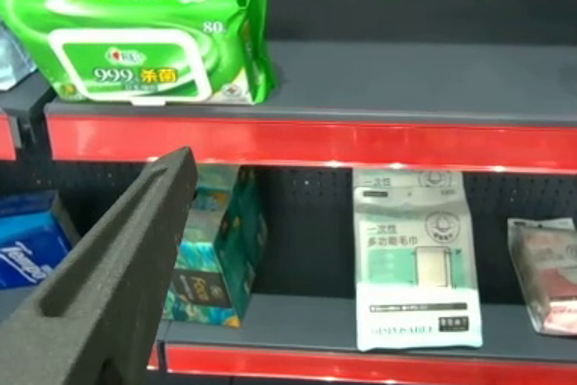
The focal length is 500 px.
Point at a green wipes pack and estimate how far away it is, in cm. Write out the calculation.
Position in the image: (139, 38)
Endpoints: (23, 42), (263, 34)
Span in the image = sqrt((263 - 23)^2 + (42 - 34)^2) = 240 px
Real span: about 18.5 cm
Depth = focal length * real span / span in the image = 500 * 18.5 / 240 = 38.5 cm
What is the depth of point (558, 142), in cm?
41.1
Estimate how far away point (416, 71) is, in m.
0.477
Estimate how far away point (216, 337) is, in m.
0.717
